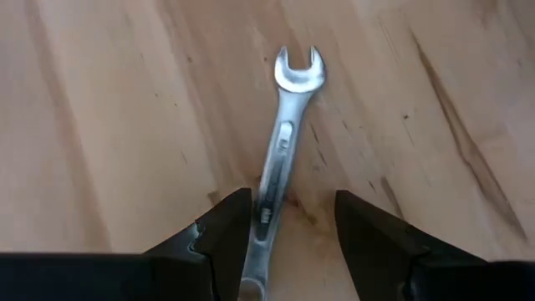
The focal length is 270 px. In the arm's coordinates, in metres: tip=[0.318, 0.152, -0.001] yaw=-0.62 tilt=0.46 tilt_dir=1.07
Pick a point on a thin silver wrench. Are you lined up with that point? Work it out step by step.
Thin silver wrench: at (280, 142)
Going straight down, the gripper lands at: (294, 196)
Error right in the image ~ -0.006 m
Error up in the image ~ 0.023 m
Image right, in the arm's axes = (cos(yaw), sin(yaw)) = (cos(-0.62), sin(-0.62)) = (0.814, -0.581)
Image up, in the arm's axes = (-sin(yaw), cos(yaw)) = (0.581, 0.814)
Move = error right * image right + error up * image up = -0.006 * (0.814, -0.581) + 0.023 * (0.581, 0.814) = (0.008, 0.022) m
Goal = tip + move = (0.318, 0.152) + (0.008, 0.022) = (0.326, 0.174) m
Length of the move = sqrt(0.008**2 + 0.022**2) = 0.023 m
Lined up (within 0.02 m)? 0.023 >= 0.02, so no
